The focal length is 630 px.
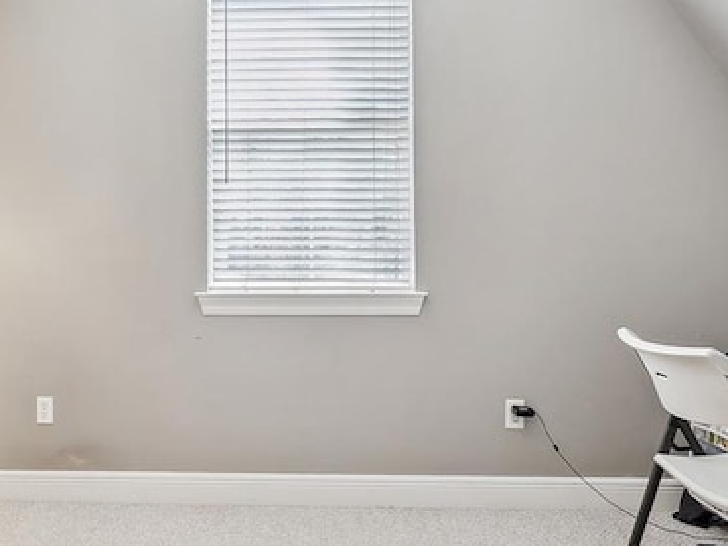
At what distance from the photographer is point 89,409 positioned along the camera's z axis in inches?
105

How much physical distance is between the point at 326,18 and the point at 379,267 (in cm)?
109

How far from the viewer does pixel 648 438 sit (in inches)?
112

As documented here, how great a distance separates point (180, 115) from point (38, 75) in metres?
0.65

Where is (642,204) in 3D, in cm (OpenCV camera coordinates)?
(114, -29, 280)

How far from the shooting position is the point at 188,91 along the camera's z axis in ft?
8.69

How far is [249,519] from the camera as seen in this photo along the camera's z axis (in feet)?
8.36

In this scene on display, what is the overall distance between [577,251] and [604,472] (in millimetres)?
942

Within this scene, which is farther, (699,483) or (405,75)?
(405,75)

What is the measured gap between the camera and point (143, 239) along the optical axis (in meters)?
2.65

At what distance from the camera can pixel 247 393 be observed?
272 centimetres

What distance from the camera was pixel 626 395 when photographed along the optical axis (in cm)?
284

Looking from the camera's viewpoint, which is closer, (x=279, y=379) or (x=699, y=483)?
(x=699, y=483)

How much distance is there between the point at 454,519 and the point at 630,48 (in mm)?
2075

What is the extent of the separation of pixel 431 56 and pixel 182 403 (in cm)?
183

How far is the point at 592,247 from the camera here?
2.80m

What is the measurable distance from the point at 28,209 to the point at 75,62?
2.22 ft

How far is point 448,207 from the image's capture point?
108 inches

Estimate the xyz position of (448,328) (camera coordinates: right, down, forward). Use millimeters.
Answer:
(349, 234, 2767)

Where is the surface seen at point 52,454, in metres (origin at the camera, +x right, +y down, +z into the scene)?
(-1.37, 0.80, 2.65)
